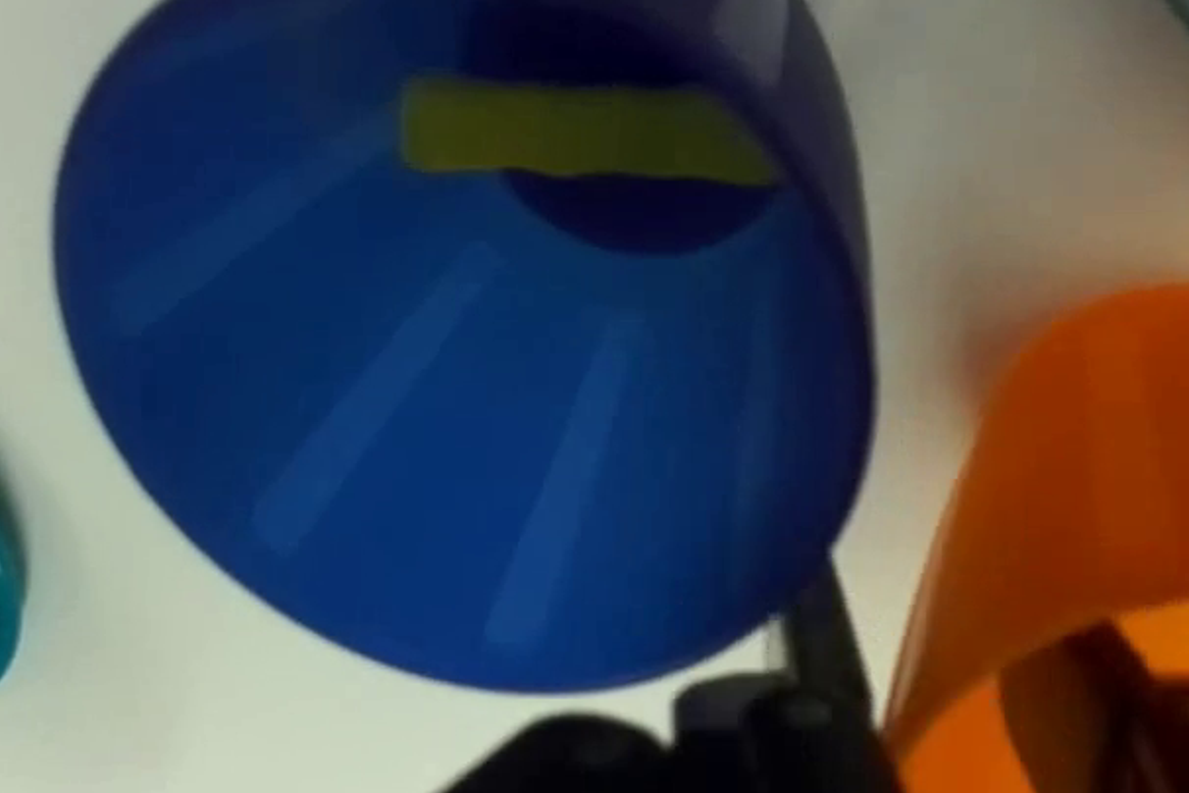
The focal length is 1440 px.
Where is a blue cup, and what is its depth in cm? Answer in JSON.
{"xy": [464, 260], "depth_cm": 18.8}
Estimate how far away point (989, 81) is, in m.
0.18
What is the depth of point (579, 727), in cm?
12.2
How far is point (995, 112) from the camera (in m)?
0.19
